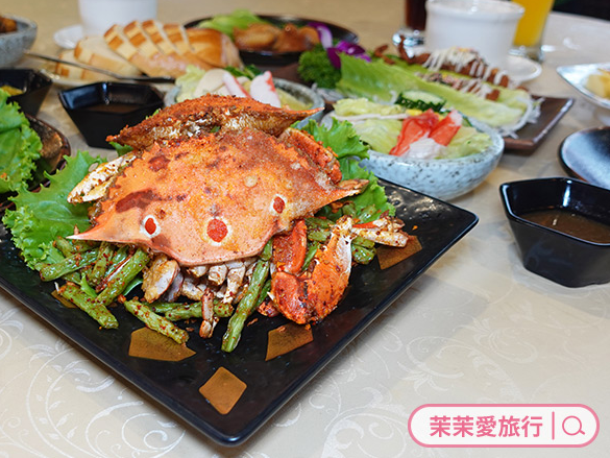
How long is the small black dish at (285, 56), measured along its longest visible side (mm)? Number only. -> 201
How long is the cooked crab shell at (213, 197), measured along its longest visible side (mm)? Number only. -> 191
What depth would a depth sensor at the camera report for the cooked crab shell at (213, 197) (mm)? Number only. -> 514
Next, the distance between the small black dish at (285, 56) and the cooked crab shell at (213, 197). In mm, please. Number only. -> 456
